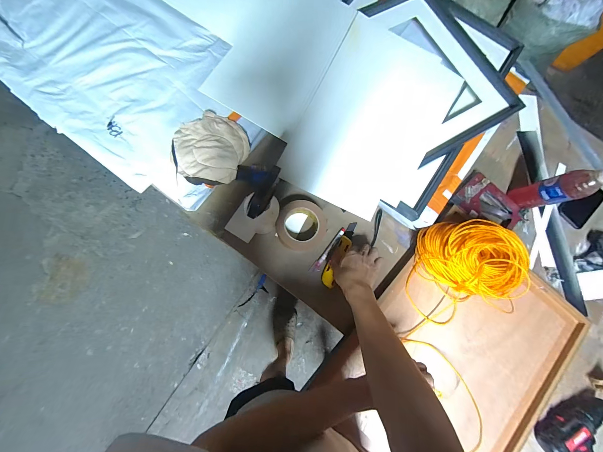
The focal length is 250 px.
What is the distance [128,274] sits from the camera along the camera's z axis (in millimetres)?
1306

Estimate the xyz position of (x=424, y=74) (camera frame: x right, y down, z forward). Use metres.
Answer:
(0.293, -0.363, 0.605)

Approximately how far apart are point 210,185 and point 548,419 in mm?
954

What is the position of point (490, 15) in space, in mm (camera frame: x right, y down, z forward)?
(823, -915, 1100)

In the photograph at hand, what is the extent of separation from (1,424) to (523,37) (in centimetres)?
278.6

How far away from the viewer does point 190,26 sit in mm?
637

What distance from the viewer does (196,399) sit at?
1.204 meters

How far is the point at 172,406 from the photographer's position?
119.7 centimetres

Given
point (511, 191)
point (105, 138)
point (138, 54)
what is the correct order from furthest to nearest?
1. point (511, 191)
2. point (138, 54)
3. point (105, 138)

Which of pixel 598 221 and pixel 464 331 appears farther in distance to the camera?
pixel 598 221

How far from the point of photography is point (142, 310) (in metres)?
1.254

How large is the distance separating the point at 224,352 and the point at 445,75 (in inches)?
53.96

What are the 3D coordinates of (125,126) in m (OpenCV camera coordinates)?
(-0.396, -0.223, 0.568)

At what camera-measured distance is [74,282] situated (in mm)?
1214

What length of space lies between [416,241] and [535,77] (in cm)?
68.4

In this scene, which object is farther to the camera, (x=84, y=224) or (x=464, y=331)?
(x=84, y=224)

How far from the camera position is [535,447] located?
0.570 m

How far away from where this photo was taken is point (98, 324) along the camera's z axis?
1.221m

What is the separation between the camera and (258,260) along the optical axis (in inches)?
24.51

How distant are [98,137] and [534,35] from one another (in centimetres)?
155.5

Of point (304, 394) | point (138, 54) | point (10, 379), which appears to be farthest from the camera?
point (10, 379)

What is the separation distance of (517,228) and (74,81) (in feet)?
3.762

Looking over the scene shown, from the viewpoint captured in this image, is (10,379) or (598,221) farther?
(10,379)
